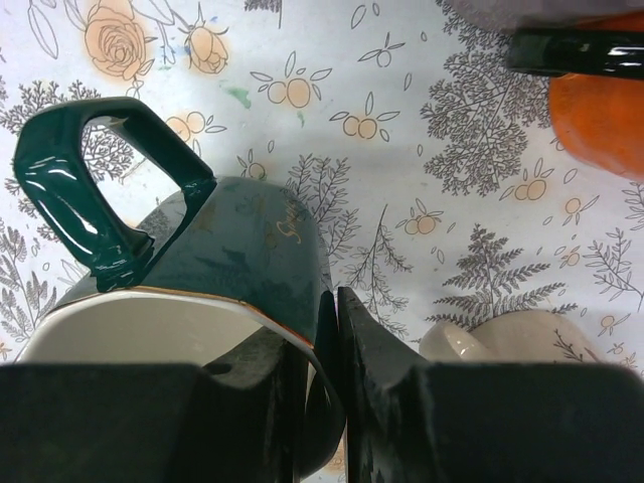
<question>Which one's further back, the surface at <84, 204> or the surface at <473, 48>?</question>
<answer>the surface at <473, 48></answer>
<question>What's the z-distance of the surface at <309, 333> from the camera in centimetres?</question>
<answer>about 9.4 cm</answer>
<question>What's the z-distance of the surface at <144, 171> from the camera in centimetres?</question>
<answer>about 19.6 cm</answer>
<question>How far back from the lens is the surface at <210, 240> in centimetres?</question>
<answer>about 10.7 cm</answer>
<question>camera to the surface at <14, 243> distance pls
Measure in centimetres.</question>
<answer>about 21.1 cm</answer>
<question>Please report the distance between the lens and the surface at <353, 81>. Measure in centimetres.</question>
<answer>about 18.2 cm</answer>
